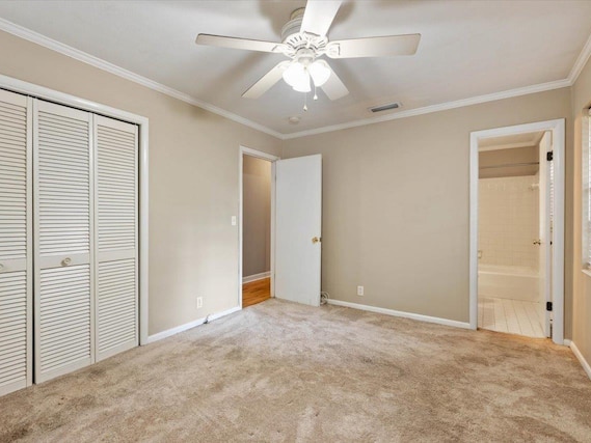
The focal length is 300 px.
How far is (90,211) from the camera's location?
234cm

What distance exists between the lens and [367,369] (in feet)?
7.74

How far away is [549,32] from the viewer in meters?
2.11

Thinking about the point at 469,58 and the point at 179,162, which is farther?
the point at 179,162

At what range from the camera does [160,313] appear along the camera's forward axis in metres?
2.86

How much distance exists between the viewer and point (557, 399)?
2.03 meters

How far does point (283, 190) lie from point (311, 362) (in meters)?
2.53

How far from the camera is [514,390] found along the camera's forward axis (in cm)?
212

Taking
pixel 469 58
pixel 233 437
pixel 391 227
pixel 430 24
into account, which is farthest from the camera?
pixel 391 227

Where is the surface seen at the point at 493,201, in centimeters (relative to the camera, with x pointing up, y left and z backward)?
(35, -348, -540)

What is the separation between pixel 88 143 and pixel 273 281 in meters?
2.94

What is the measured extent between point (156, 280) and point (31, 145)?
4.83 ft

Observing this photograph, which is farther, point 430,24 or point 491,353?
point 491,353

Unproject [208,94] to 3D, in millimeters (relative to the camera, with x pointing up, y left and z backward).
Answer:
(1320, 914, -3042)

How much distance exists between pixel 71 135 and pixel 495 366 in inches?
150

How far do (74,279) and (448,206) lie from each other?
3.68 meters

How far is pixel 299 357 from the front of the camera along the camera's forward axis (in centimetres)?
254

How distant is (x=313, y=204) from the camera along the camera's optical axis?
409cm

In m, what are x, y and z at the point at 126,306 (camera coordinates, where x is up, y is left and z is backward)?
(-0.77, 1.53, -2.60)

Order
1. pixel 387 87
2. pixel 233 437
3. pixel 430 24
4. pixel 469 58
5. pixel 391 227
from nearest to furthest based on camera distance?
1. pixel 233 437
2. pixel 430 24
3. pixel 469 58
4. pixel 387 87
5. pixel 391 227

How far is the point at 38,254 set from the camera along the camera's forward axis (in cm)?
205

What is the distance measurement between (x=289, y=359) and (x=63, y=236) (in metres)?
2.04
